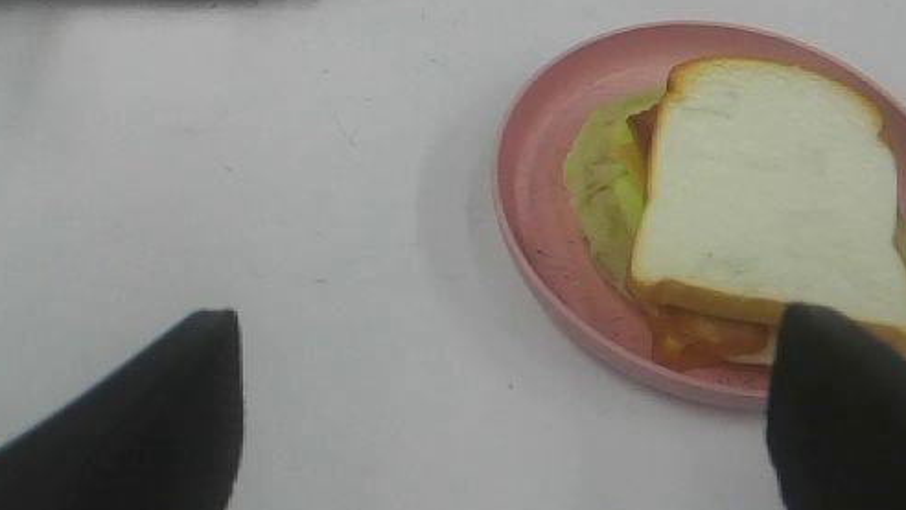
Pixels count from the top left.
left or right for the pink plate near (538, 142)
right
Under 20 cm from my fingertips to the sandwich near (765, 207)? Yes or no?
No.
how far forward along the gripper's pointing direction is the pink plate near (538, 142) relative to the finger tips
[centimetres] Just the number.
31.6
